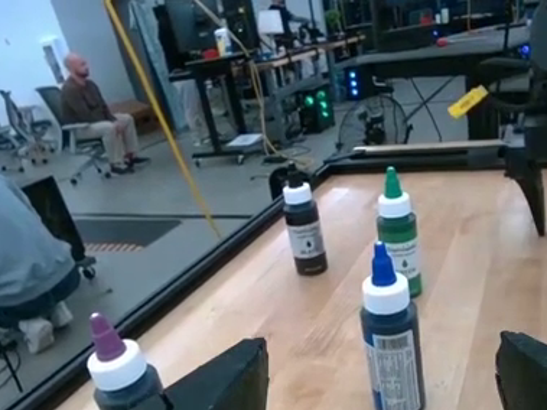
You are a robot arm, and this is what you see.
[request] Would a block dropped immediately to the image-left of the purple-tipped bottle @ <124, 376> crowd the space between the purple-tipped bottle @ <124, 376> and the blue bottle @ <387, 312>?
[reply] no
[request] If the image were flipped so that left becomes right, which side of the blue bottle @ <387, 312> would the purple-tipped bottle @ <124, 376> be on, right or left?
[reply] right
